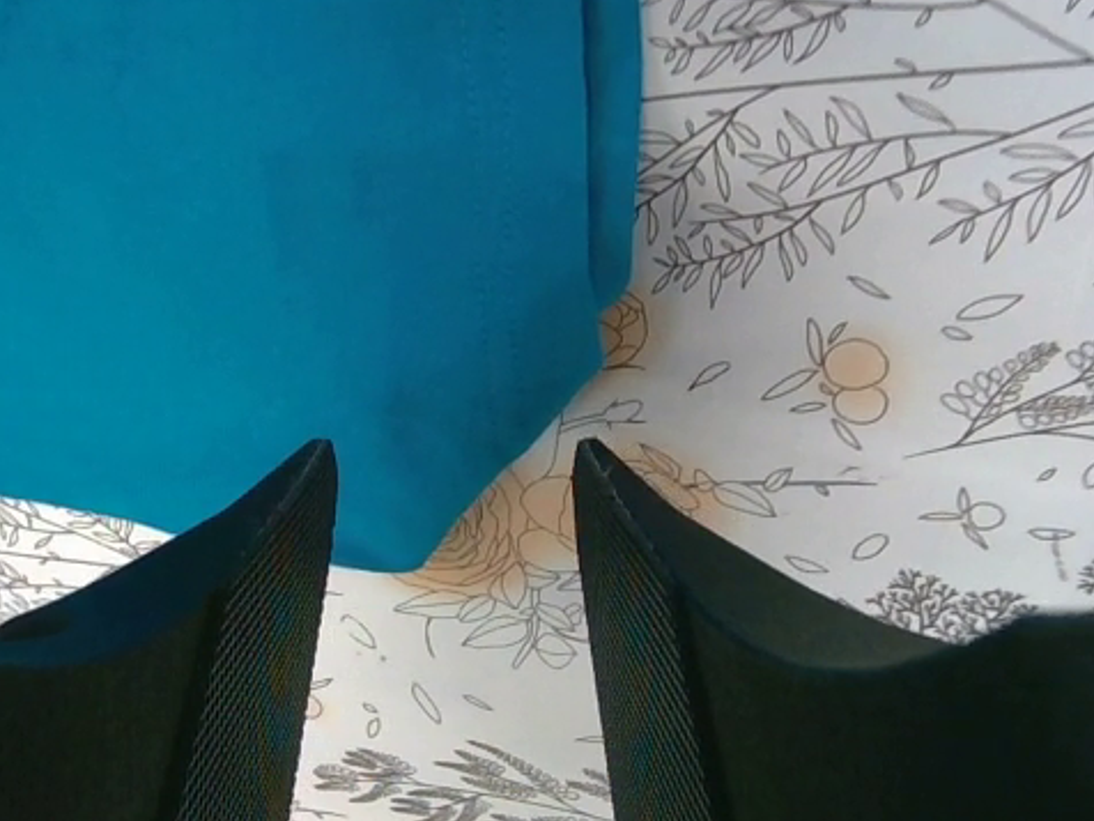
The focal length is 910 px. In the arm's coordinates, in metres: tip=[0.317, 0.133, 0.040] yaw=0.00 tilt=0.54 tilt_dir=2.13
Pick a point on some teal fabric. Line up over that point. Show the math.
Teal fabric: pixel (180, 125)
Going straight down, the gripper lands at: (499, 385)
Offset right in the image ≈ -0.063 m
Offset up in the image ≈ 0.047 m
Image right, in the arm's axes = (cos(yaw), sin(yaw)) = (cos(0.00), sin(0.00)) = (1.000, 0.000)
Image up, in the arm's axes = (-sin(yaw), cos(yaw)) = (0.000, 1.000)
Move = offset right * image right + offset up * image up = -0.063 * (1.000, 0.000) + 0.047 * (0.000, 1.000) = (-0.063, 0.047) m
Goal = tip + move = (0.317, 0.133) + (-0.063, 0.047) = (0.254, 0.180) m
Distance to move = sqrt((-0.063)^2 + 0.047^2) = 0.079 m
Already lined up (within 0.02 m)? 0.079 >= 0.02, so no
